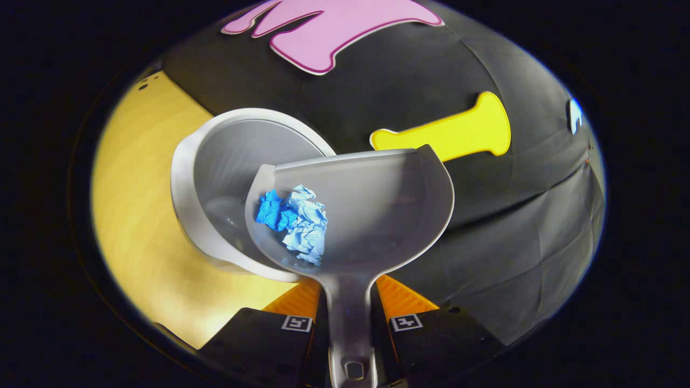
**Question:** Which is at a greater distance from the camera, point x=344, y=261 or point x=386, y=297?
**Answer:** point x=344, y=261

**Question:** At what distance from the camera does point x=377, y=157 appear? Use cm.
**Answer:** 17.0

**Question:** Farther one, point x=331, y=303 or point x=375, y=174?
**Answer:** point x=375, y=174

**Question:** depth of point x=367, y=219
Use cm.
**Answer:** 15.9

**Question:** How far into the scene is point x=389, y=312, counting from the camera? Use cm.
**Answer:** 7.3

